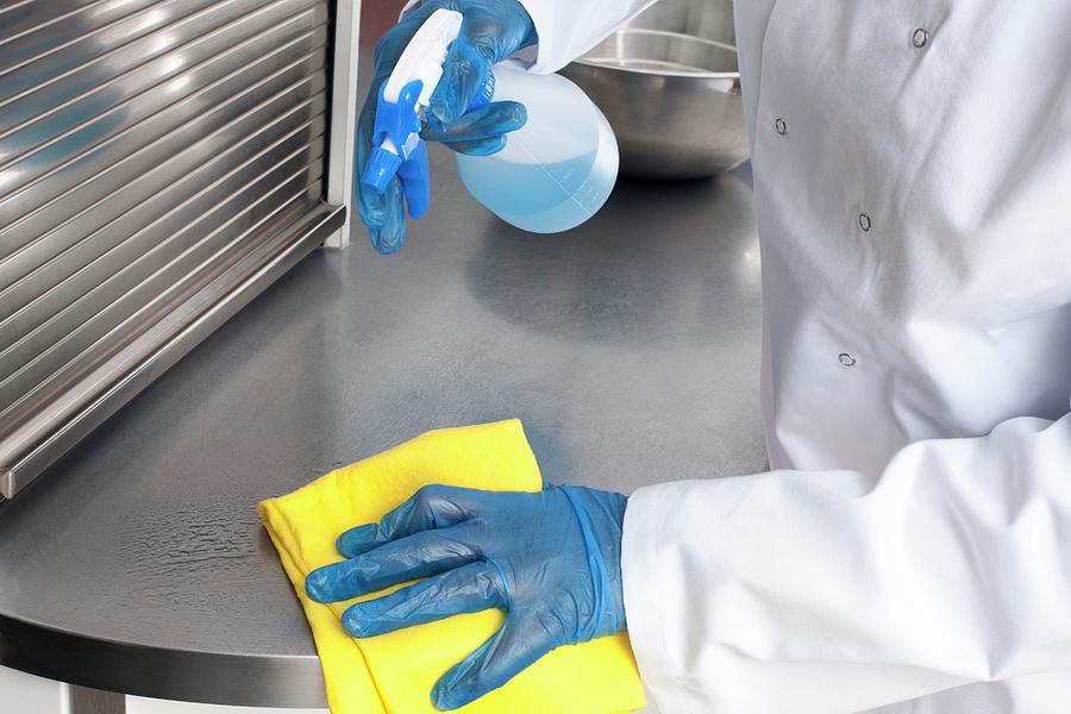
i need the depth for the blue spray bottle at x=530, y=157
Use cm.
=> That's 122.9 cm.
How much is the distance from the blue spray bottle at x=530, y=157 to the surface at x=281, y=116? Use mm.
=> Best guess: 183 mm.
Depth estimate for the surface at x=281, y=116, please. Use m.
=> Roughly 1.246 m.
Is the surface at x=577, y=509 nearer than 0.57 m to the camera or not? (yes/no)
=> no
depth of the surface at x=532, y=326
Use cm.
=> The camera is 131.6 cm from the surface at x=532, y=326.
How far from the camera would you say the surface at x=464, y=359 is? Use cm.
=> I'd say 125.9 cm.
